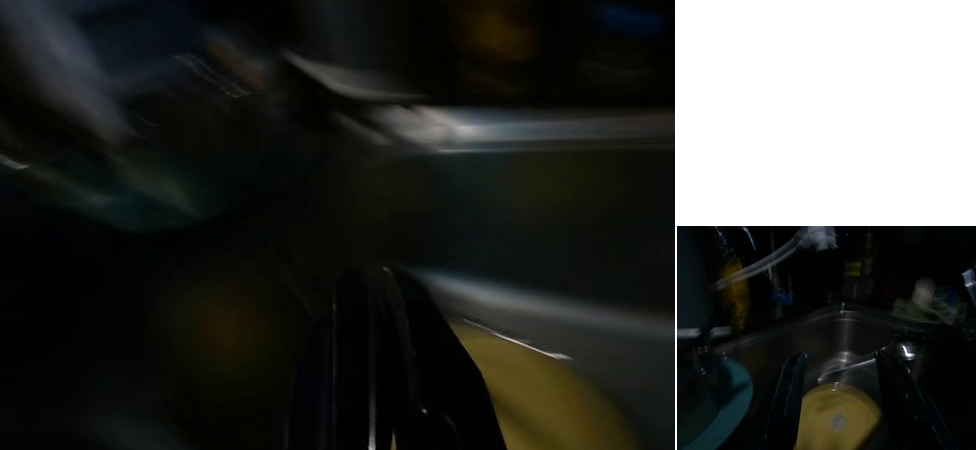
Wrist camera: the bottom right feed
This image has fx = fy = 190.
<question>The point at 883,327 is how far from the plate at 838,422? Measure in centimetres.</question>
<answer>approximately 33.3 cm</answer>
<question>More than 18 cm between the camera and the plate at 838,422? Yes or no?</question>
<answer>yes</answer>
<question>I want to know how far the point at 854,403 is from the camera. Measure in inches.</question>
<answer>approximately 18.8 in</answer>
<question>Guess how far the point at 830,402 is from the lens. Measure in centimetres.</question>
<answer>approximately 48.6 cm</answer>
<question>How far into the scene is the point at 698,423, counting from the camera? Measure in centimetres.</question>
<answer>approximately 20.3 cm</answer>
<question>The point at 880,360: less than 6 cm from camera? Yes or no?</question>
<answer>no</answer>
